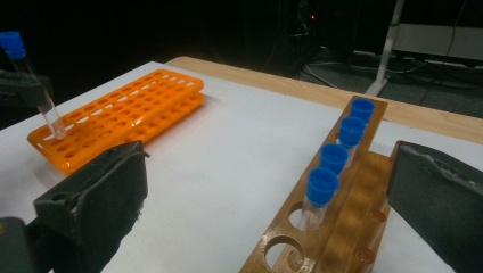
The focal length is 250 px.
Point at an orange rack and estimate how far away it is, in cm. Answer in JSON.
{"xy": [133, 114], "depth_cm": 36.0}
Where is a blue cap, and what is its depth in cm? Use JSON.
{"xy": [322, 184], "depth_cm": 13.7}
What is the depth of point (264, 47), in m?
1.565
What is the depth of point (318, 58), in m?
2.053
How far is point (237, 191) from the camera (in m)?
0.289
